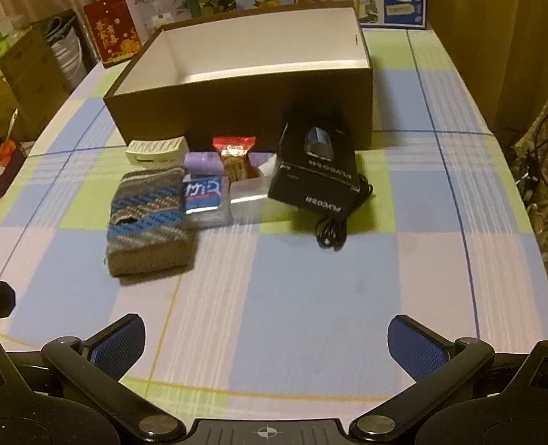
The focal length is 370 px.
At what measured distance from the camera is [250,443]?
5.2 cm

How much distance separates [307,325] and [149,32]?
70.2 cm

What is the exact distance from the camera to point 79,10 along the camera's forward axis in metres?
1.403

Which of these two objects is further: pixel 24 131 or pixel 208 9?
pixel 24 131

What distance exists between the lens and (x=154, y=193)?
39.8 centimetres

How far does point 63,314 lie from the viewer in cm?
36.6

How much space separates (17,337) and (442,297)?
470mm

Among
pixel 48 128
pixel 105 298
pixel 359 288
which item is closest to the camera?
pixel 359 288

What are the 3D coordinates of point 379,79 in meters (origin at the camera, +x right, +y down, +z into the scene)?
(0.174, -0.236, 0.563)

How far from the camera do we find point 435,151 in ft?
1.461

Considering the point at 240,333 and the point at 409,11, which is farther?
the point at 409,11

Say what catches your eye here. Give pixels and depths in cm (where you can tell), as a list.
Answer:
- blue-labelled packet (204, 196): 41.0 cm
- coiled cord (332, 230)
- clear container (250, 196)
- purple packet (204, 162): 46.0 cm
- red snack packet (234, 158): 42.0 cm

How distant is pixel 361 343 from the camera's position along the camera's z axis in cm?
30.6

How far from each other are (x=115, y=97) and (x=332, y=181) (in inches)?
11.66

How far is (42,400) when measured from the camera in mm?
55

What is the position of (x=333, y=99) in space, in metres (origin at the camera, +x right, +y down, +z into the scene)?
(0.070, -0.143, 0.416)

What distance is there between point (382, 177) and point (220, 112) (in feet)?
0.697

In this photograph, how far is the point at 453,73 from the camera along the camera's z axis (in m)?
0.552
